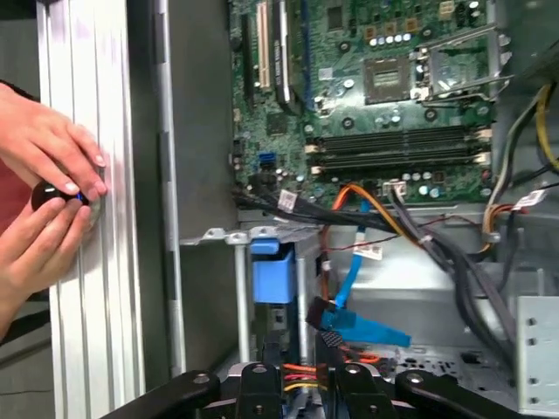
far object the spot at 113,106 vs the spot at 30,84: spot at 30,84
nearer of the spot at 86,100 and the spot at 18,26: spot at 86,100
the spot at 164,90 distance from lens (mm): 224
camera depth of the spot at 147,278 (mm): 224
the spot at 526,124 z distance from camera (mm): 292
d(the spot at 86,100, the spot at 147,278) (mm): 346
